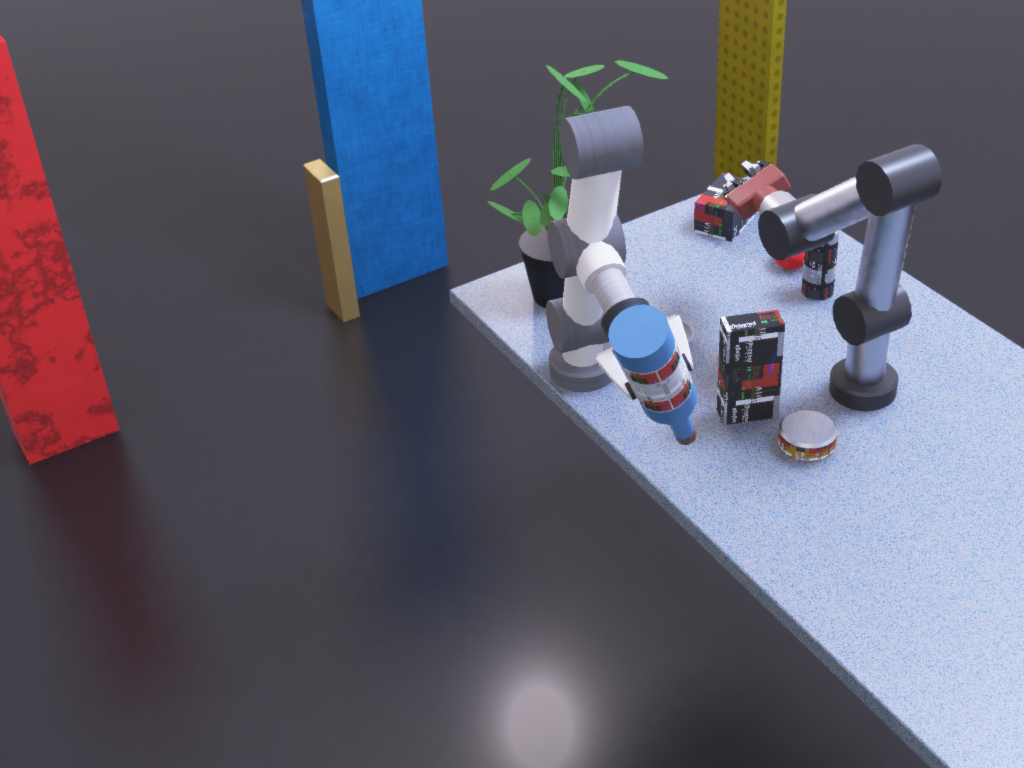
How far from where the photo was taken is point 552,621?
2.897 meters

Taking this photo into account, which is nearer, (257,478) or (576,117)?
(576,117)

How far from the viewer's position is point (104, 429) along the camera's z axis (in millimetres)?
3425

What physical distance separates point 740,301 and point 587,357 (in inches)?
13.33

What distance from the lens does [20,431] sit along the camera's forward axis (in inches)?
130.23

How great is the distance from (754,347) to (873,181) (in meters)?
0.297

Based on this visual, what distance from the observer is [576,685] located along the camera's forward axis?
2.765 m

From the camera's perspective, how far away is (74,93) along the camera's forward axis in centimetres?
488.7

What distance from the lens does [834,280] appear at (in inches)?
95.13

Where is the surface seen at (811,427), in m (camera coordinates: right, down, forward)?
(0.438, 0.064, 2.121)

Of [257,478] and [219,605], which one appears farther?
[257,478]

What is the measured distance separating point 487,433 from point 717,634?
0.790m

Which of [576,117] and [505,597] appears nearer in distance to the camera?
[576,117]

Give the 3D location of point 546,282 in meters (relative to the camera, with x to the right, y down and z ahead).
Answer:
(0.057, -0.168, 2.408)

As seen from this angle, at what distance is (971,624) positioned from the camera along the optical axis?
73.01 inches

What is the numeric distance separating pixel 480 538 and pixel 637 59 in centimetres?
230.1

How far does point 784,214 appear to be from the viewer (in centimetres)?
211.5
